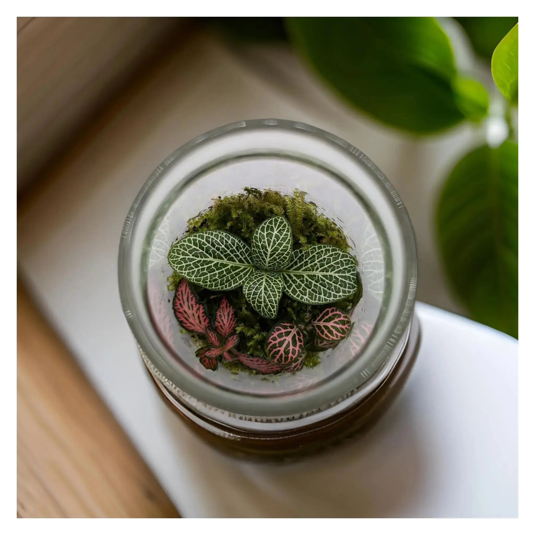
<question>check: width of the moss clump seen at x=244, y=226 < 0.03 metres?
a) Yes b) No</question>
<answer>b</answer>
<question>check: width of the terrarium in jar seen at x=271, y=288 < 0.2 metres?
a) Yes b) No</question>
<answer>a</answer>
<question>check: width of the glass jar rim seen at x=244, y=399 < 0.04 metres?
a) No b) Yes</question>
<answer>a</answer>
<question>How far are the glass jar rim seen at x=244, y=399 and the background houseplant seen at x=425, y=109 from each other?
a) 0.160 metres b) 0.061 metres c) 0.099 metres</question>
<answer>a</answer>
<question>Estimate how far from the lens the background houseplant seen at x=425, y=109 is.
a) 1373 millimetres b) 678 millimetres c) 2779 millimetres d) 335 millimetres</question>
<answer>d</answer>
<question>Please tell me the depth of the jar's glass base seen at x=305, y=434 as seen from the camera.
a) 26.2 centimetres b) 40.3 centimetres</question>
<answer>a</answer>
